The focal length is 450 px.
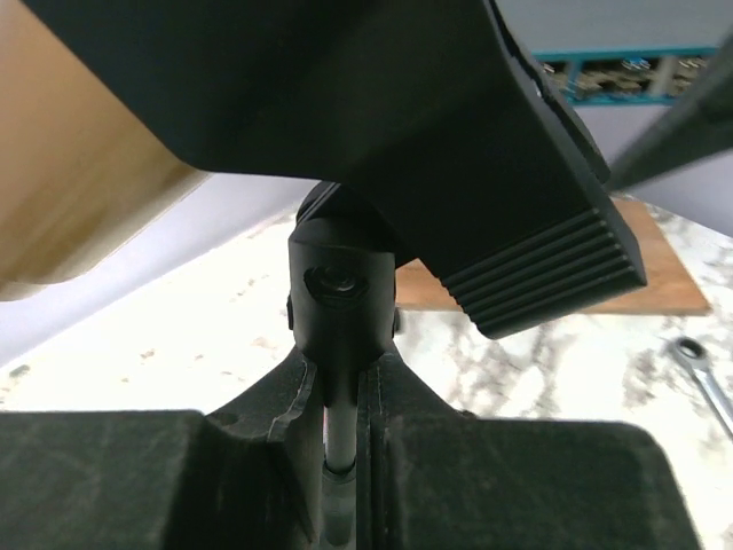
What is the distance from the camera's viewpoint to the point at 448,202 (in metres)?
0.075

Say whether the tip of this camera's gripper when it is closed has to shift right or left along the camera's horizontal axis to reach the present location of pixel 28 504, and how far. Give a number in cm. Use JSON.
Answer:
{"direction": "left", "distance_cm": 1.6}

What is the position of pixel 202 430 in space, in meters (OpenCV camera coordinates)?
(-0.015, 0.013, 0.039)

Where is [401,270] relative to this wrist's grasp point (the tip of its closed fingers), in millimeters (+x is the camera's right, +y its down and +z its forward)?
(48, -31, 436)

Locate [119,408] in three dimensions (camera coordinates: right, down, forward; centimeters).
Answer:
(-25.6, 13.1, 45.5)

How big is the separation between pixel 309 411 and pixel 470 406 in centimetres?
40.7

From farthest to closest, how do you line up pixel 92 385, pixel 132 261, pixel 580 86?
pixel 132 261
pixel 92 385
pixel 580 86

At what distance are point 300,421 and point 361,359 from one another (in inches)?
1.16

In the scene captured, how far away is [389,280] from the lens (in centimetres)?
9.7

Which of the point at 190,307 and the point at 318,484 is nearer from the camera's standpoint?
the point at 318,484

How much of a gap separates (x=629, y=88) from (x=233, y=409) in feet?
1.226

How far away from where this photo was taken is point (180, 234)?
58.1 centimetres

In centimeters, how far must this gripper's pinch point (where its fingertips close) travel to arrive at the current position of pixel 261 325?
40.3

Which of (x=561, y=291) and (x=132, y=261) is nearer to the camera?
(x=561, y=291)

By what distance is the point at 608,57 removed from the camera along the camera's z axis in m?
0.319

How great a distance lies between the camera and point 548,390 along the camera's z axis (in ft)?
1.580

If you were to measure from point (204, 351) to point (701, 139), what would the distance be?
1.562 ft

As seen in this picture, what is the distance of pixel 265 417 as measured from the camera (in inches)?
2.94

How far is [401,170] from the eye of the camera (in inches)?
2.81

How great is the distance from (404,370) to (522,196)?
1.87 inches

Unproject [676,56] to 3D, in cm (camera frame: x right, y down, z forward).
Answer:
(21.9, -16.0, 31.7)

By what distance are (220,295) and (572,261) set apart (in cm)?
53.9

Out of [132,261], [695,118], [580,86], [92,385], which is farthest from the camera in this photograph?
[132,261]

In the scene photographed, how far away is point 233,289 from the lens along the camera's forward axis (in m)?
0.572

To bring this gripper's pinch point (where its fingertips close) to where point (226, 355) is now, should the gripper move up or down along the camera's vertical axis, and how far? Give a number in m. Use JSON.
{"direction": "down", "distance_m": 0.066}

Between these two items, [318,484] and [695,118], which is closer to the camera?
[318,484]

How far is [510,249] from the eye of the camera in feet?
0.257
